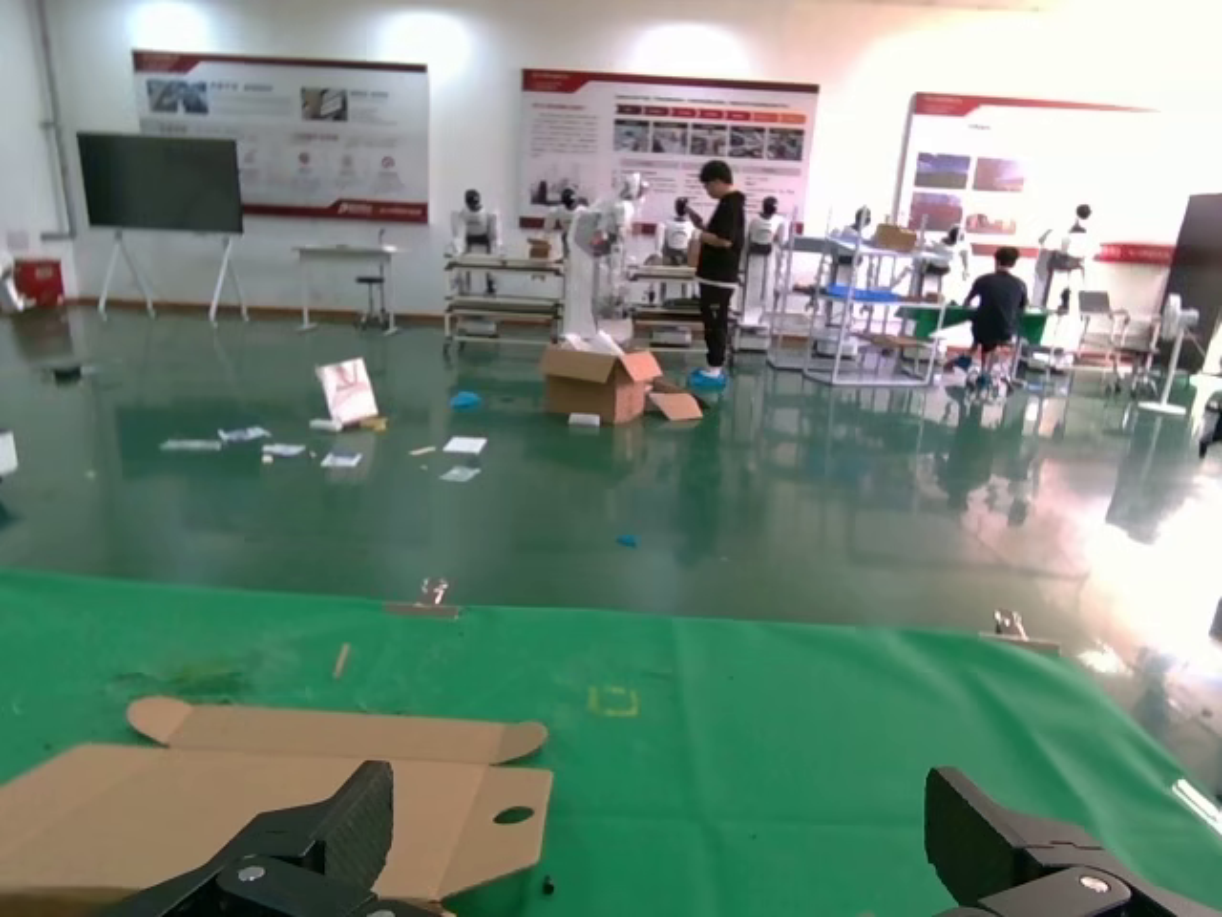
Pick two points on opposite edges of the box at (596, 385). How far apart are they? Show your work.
Actual size ≈ 58.5 cm
Edges: (545, 382), (648, 389)
Apparent size = √((648 − 545)² + (389 − 382)²) = 103 px
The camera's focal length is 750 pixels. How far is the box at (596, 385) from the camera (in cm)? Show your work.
Depth = focal length × actual size / apparent size = 750 × 58.5 / 103 = 426.0 cm
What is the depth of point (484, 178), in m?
5.72
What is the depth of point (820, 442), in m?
4.35
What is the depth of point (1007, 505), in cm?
355.3
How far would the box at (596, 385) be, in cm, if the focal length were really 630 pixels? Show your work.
Depth = focal length × actual size / apparent size = 630 × 58.5 / 103 = 357.8 cm
